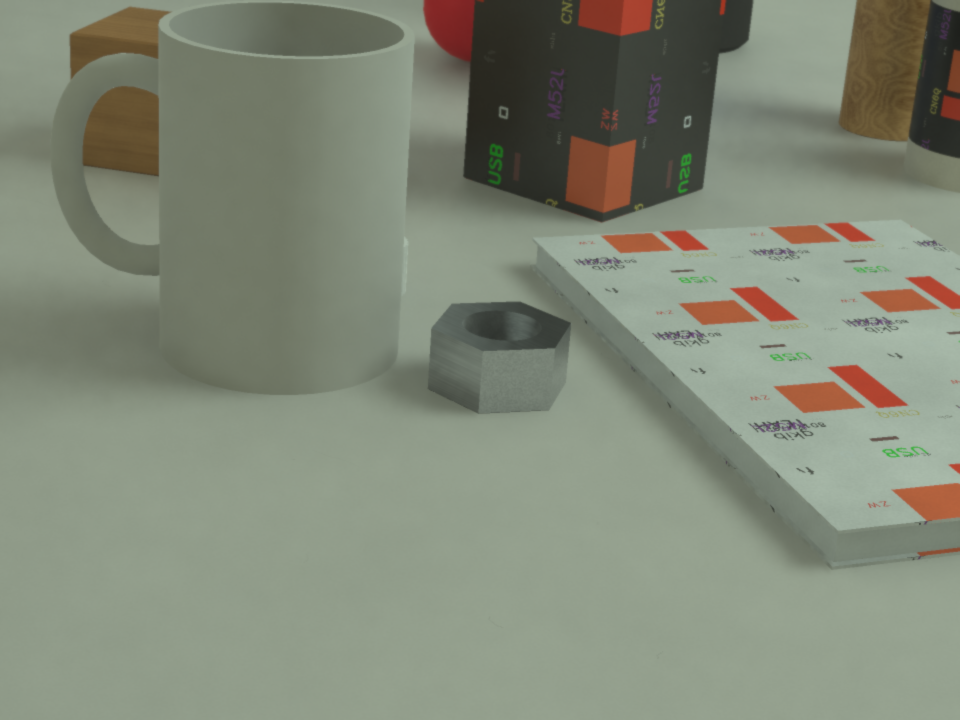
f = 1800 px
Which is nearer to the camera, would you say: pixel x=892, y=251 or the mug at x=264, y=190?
the mug at x=264, y=190
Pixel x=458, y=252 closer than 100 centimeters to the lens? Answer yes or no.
yes
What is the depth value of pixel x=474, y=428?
about 52.9 centimeters
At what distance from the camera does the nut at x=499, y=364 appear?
about 53.4 centimeters
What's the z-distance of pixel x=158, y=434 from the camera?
about 51.2 centimeters
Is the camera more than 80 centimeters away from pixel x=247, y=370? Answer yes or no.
no
